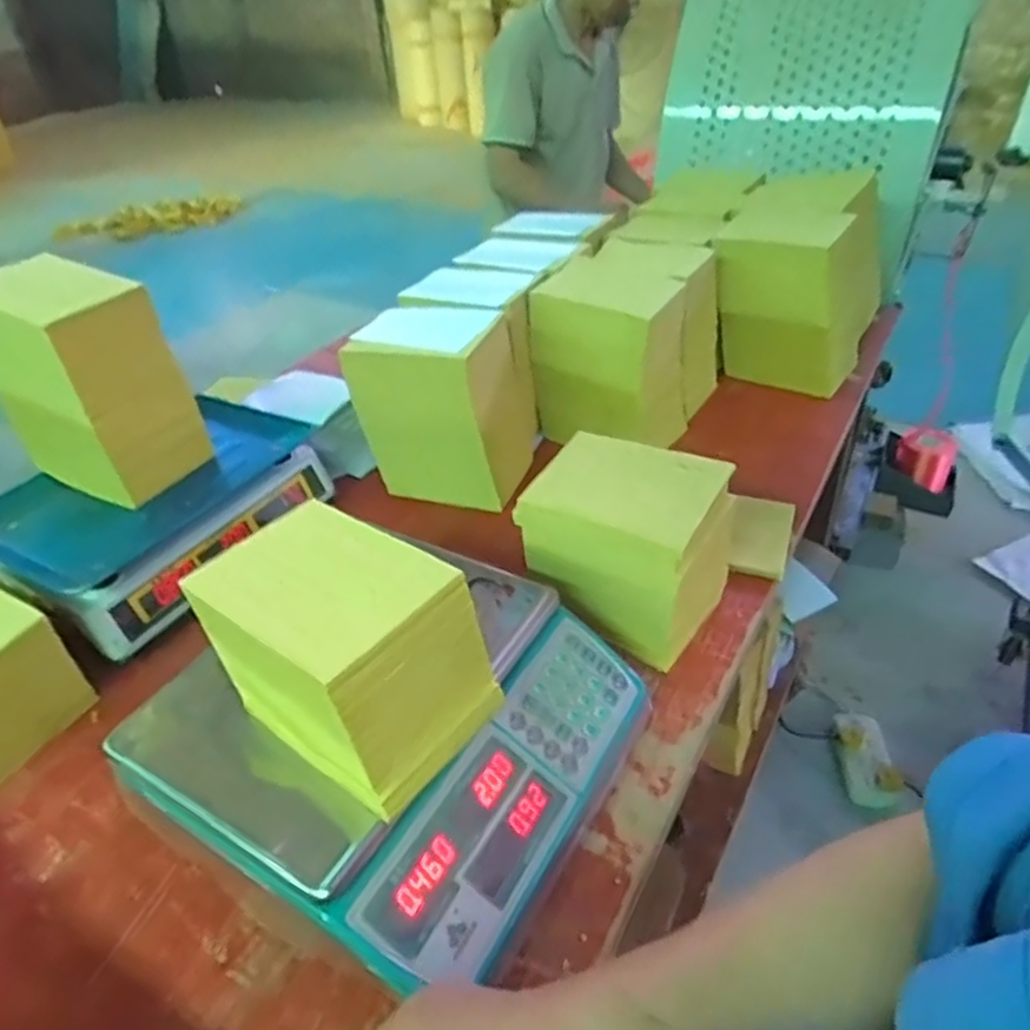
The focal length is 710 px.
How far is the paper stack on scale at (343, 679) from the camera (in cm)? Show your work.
Endpoints: (243, 540), (462, 747)
Actual size ≈ 21.4 cm
Apparent size = √((462 - 243)² + (747 - 540)²) = 301 px
Depth = focal length · actual size / apparent size = 710 · 21.4 / 301 = 50.5 cm
